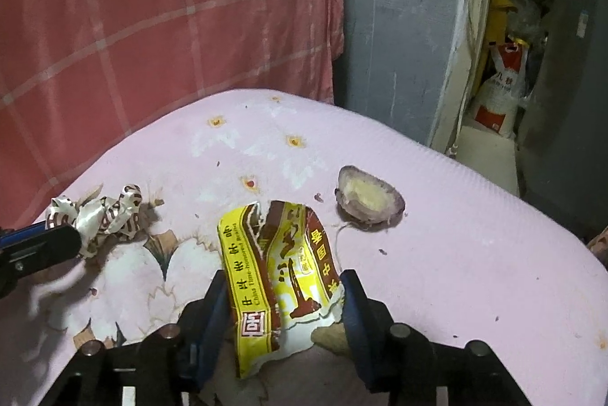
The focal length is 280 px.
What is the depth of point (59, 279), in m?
0.129
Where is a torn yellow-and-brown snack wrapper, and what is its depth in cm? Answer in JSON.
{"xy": [275, 265], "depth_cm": 10.8}
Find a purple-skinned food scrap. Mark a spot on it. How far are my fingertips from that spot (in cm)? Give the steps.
Where the fingertips would meet: at (285, 285), depth ≈ 12.9 cm
Purple-skinned food scrap: at (371, 198), depth ≈ 15.1 cm
Ahead = object depth − fingertip depth = 15.1 − 12.9 = 2.2 cm
Right of the fingertips ≈ 4.9 cm
Down from the fingertips ≈ -4.3 cm
Straight-line distance = √(ahead² + right² + down²) = √(2.2² + 4.9² + (-4.3)²) = 6.9 cm
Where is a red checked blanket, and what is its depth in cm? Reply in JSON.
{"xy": [132, 36], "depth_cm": 19.4}
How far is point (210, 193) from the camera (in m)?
0.170
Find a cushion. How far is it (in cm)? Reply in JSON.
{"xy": [466, 283], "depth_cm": 11.9}
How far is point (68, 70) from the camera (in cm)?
16.4
